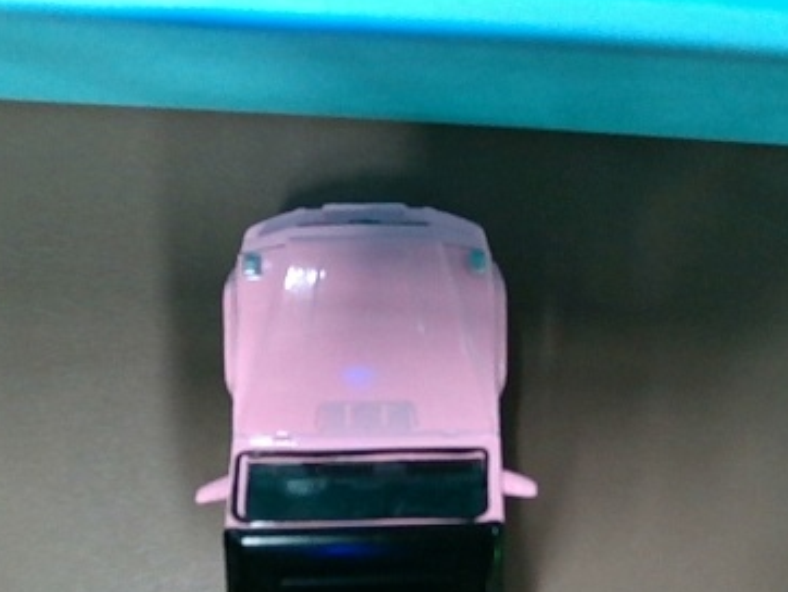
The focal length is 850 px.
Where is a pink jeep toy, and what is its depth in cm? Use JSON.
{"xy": [364, 310], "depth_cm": 14.5}
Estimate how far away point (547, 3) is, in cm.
10.0
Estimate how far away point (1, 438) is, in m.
0.17
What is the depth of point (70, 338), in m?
0.17
